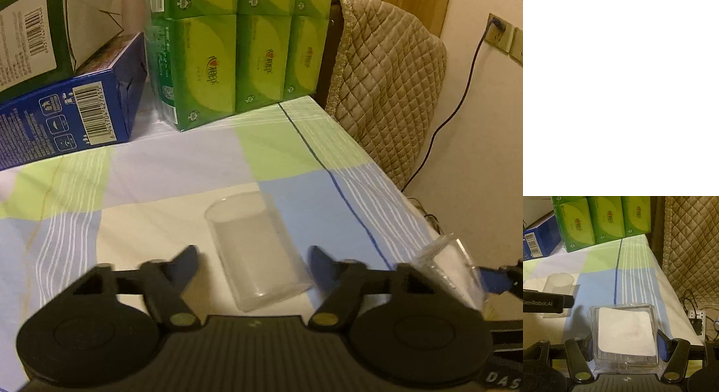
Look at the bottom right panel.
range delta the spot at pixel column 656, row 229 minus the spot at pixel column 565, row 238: 0.094 meters
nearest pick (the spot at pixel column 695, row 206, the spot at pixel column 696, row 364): the spot at pixel column 696, row 364
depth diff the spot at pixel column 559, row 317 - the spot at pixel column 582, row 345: 0.119 meters
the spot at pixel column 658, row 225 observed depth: 0.428 meters
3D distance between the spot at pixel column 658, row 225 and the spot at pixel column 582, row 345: 0.438 meters
